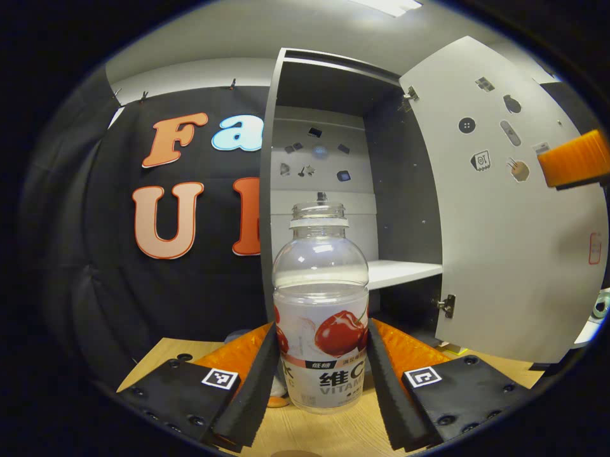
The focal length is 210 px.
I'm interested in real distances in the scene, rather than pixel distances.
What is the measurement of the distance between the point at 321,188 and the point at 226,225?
1.102ft

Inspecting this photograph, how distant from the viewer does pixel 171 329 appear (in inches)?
22.53

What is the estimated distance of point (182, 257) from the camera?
601 mm

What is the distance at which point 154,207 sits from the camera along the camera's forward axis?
1.942ft

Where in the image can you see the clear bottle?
(320,318)

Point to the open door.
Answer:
(506,241)

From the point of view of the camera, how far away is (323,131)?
614 millimetres

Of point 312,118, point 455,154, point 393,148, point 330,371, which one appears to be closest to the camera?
point 330,371

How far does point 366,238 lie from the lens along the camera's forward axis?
0.597 meters

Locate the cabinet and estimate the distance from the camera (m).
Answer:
[322, 82], 0.443 m

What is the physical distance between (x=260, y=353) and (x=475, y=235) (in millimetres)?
369

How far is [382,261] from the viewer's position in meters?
0.535

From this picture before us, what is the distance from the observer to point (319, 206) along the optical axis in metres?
0.119

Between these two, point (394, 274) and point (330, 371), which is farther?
point (394, 274)

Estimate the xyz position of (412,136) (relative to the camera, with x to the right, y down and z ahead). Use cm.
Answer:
(26.7, -26.9, 41.5)

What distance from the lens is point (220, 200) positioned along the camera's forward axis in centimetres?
64.1

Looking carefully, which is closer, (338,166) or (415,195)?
(415,195)

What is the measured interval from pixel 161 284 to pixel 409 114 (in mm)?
997

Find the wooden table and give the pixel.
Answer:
(328, 435)

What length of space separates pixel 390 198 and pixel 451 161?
241 millimetres

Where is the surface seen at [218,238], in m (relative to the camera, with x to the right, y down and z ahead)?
(-0.287, 0.036, 0.628)
